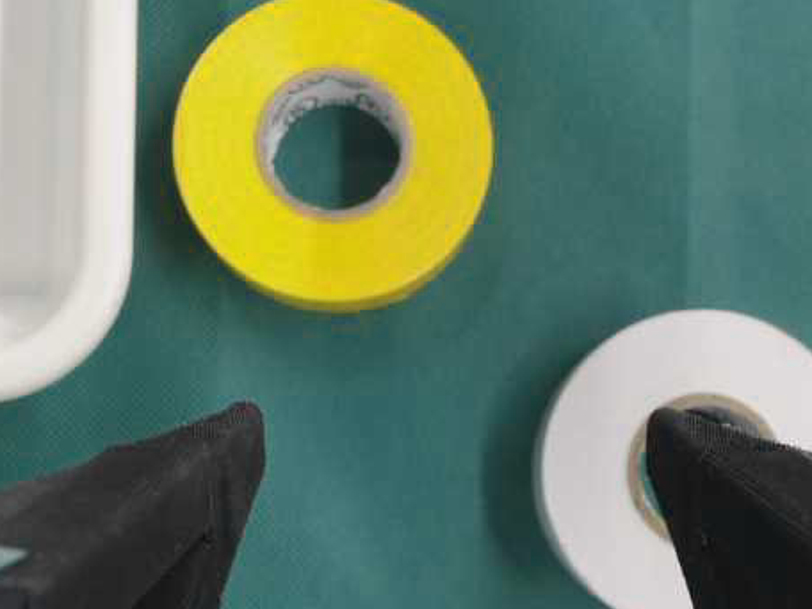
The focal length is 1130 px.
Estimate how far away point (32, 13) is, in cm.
27.9
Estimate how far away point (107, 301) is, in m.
0.232
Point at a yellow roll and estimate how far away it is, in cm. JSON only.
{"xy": [230, 146], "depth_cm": 26.0}
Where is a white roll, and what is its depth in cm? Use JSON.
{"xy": [729, 353], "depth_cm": 26.3}
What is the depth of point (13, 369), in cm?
23.0
